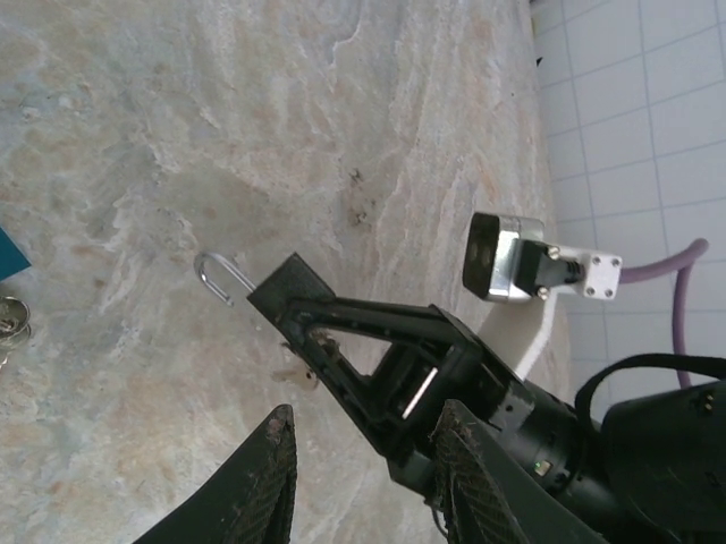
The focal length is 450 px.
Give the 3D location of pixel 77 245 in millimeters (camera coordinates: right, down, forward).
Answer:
(-136, -14, 211)

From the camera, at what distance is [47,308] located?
0.659ft

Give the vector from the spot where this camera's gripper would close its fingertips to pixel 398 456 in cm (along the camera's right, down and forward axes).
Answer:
(1.5, 4.6, 9.6)

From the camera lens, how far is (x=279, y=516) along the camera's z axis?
0.08 meters

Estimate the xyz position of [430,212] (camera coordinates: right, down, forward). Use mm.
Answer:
(64, -57, 413)

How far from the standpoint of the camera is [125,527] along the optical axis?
0.704 ft

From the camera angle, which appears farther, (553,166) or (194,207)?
(553,166)

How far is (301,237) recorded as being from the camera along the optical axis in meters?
0.30

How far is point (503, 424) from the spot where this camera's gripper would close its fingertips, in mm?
102

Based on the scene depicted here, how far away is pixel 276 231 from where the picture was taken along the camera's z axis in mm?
291

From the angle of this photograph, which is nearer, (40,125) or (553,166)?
(40,125)

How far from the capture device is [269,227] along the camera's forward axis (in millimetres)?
288

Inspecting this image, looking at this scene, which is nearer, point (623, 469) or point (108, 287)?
point (623, 469)

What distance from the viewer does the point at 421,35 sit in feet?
1.41

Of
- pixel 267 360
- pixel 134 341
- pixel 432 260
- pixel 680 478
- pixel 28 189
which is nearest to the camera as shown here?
pixel 680 478

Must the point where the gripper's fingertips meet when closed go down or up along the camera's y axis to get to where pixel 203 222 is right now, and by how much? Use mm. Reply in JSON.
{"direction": "up", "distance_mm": 63}

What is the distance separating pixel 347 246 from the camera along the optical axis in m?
0.34

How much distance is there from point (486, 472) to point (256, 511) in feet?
0.11

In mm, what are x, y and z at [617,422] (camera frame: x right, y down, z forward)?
(117, 68, 201)

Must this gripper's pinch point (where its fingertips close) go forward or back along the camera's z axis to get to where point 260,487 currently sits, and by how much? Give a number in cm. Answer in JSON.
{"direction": "back", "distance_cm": 3.0}

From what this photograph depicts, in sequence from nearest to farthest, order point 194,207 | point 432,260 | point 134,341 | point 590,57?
point 134,341 → point 194,207 → point 432,260 → point 590,57

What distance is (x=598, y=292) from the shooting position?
194mm

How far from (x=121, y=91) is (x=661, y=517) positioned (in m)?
0.32

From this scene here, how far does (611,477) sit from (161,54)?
0.31 metres

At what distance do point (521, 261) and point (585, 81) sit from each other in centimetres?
59.3

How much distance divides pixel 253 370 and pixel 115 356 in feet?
0.26
